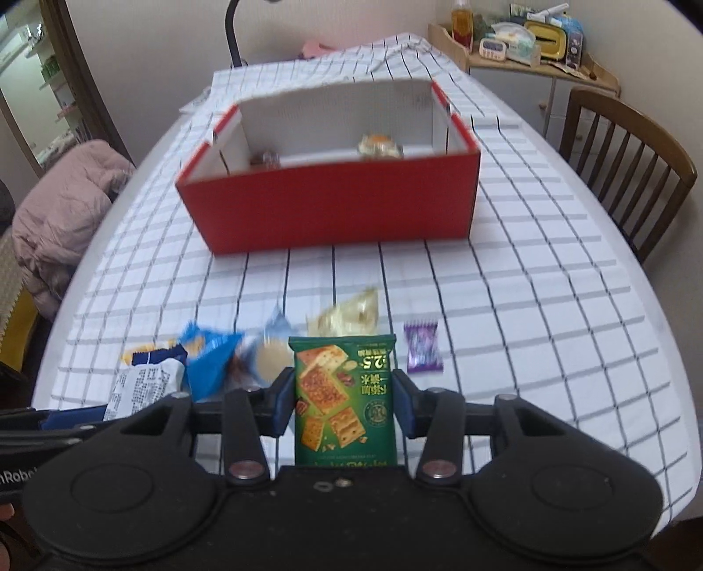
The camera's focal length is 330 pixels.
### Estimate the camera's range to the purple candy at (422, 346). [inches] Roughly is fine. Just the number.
10

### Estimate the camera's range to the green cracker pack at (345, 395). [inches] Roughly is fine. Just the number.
5

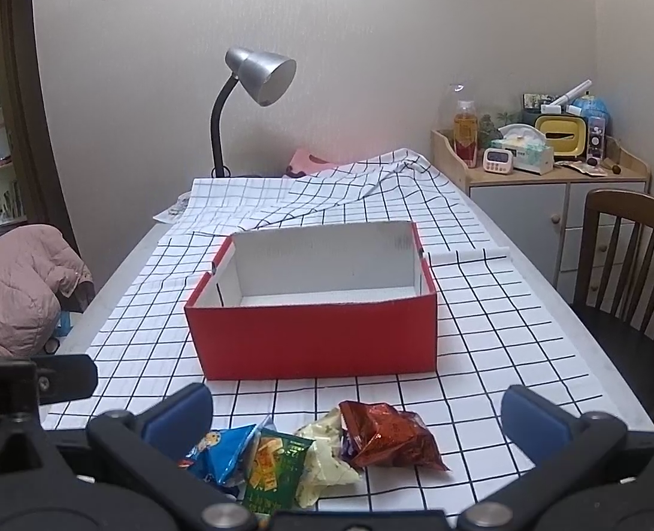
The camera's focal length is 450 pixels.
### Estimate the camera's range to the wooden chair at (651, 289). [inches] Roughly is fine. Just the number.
38

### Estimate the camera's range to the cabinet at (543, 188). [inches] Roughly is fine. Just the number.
42

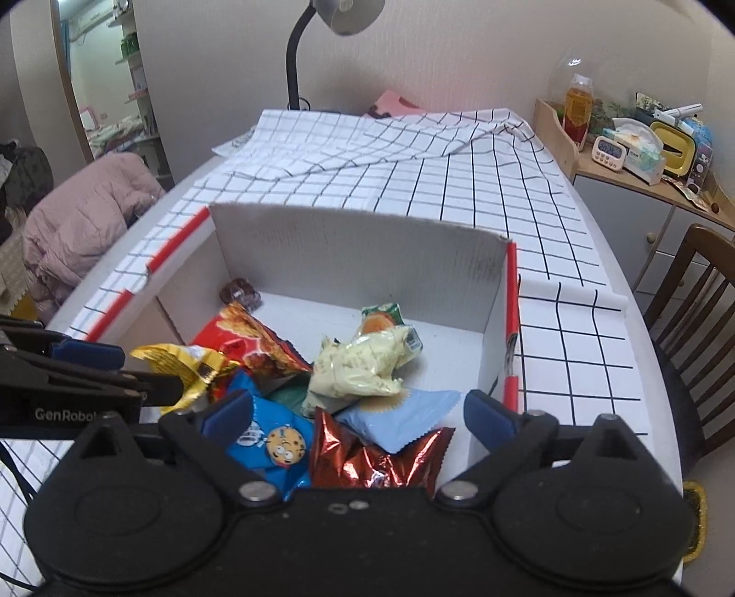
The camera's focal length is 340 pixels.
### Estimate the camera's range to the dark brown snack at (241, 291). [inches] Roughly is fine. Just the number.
13

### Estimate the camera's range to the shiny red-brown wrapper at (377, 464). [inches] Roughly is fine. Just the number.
7

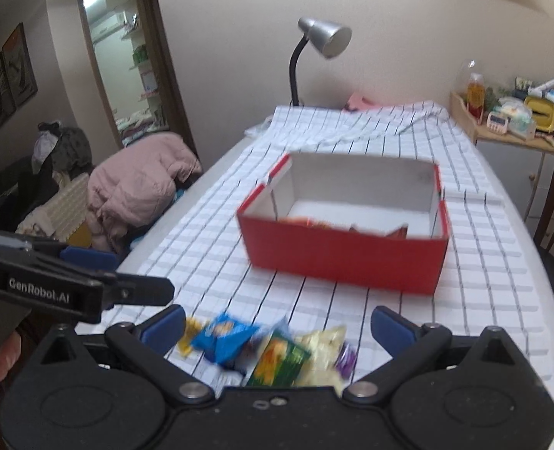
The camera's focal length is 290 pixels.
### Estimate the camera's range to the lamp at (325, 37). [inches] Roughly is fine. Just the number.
29

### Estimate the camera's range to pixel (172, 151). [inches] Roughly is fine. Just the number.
48

